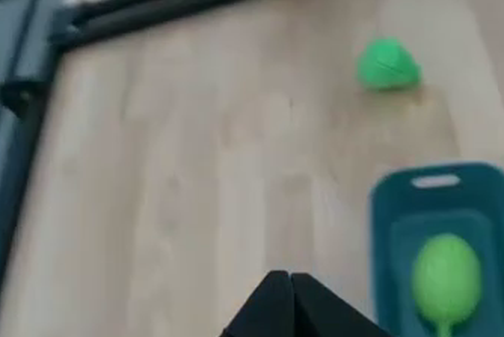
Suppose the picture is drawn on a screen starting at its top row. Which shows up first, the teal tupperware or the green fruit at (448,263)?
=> the teal tupperware
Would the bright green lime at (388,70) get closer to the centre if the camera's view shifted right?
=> yes
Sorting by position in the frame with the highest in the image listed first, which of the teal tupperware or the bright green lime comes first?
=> the bright green lime
